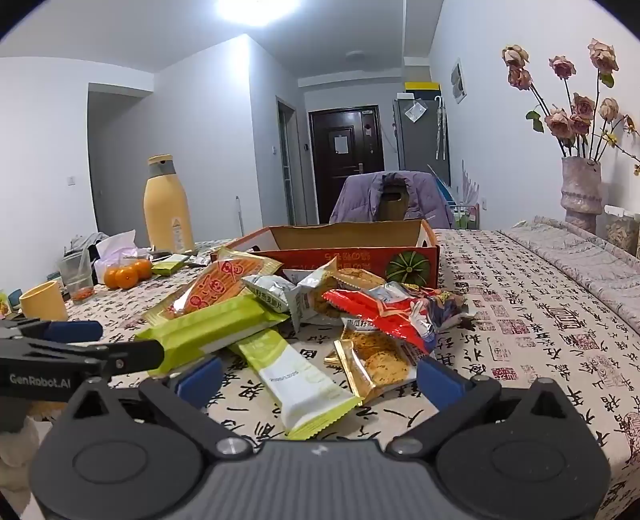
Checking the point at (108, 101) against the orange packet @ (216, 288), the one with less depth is the orange packet @ (216, 288).
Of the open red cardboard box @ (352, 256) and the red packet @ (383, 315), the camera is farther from the open red cardboard box.
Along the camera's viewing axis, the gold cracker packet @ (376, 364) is 223 mm out.
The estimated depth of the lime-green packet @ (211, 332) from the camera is 253 mm.
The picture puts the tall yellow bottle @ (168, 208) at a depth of 739 mm.
